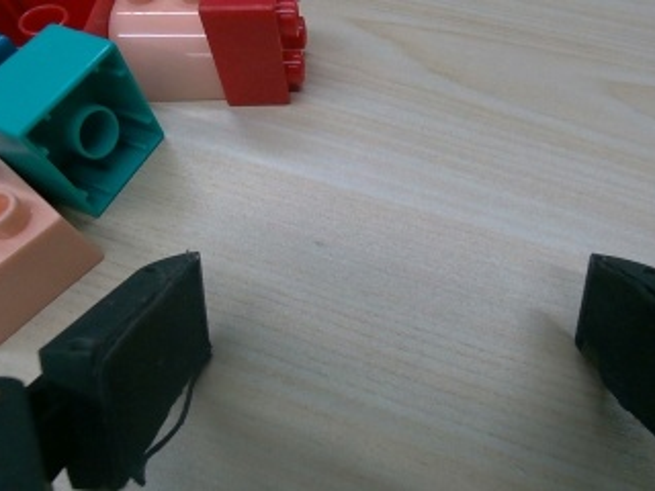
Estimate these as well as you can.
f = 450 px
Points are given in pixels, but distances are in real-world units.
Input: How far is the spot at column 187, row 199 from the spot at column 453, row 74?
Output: 9.1cm
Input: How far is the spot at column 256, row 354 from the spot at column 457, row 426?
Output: 4.6cm
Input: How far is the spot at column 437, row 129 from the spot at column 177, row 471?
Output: 10.9cm
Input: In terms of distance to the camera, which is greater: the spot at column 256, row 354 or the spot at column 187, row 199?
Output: the spot at column 187, row 199
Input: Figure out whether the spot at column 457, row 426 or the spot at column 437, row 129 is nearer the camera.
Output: the spot at column 457, row 426
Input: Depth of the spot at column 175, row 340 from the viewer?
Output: 7.6cm
